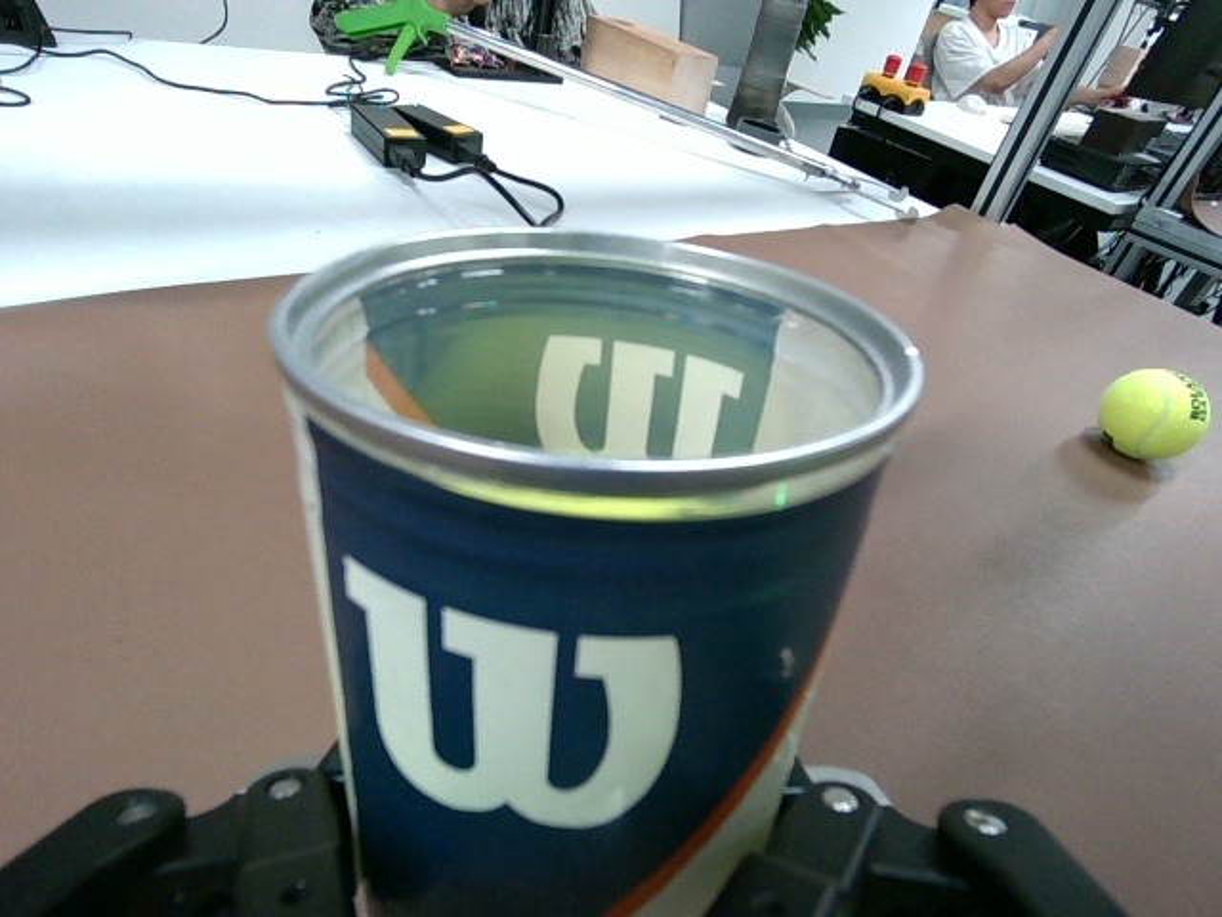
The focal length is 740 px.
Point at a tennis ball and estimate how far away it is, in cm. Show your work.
Location: (1152, 411)
Edges: (1154, 369), (1154, 457)
Span in pixels = 457 - 369 = 88 px
Actual span ≈ 6.2 cm
Depth = focal length × actual span / span in pixels = 740 × 6.2 / 88 = 52.1 cm
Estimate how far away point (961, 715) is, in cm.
31.7
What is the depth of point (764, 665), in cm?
8.6
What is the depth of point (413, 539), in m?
0.075
